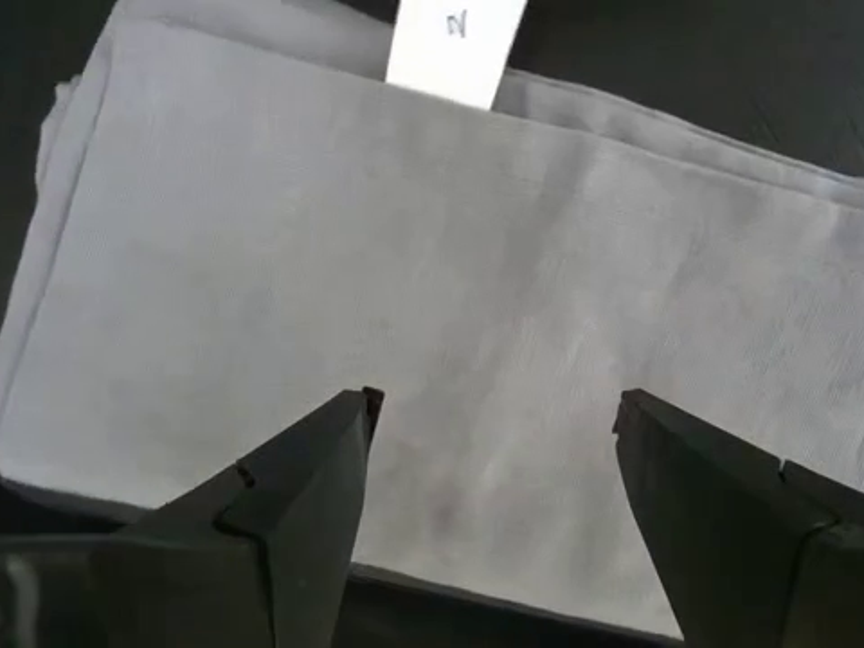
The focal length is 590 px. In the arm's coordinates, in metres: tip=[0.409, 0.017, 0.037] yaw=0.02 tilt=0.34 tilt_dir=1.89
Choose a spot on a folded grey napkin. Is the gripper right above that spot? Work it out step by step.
Folded grey napkin: pixel (472, 308)
Going straight down, the gripper lands at: (509, 389)
Error right in the picture ≈ -0.009 m
Error up in the picture ≈ 0.020 m
Picture right, in the arm's axes = (cos(yaw), sin(yaw)) = (cos(0.02), sin(0.02)) = (1.000, 0.020)
Picture up, in the arm's axes = (-sin(yaw), cos(yaw)) = (-0.020, 1.000)
Move = error right * picture right + error up * picture up = -0.009 * (1.000, 0.020) + 0.020 * (-0.020, 1.000) = (-0.009, 0.020) m
New position = tip + move = (0.409, 0.017) + (-0.009, 0.020) = (0.400, 0.037) m
Distance to move = sqrt((-0.009)^2 + 0.020^2) = 0.022 m
Lined up (within 0.02 m)? 0.022 >= 0.02, so no
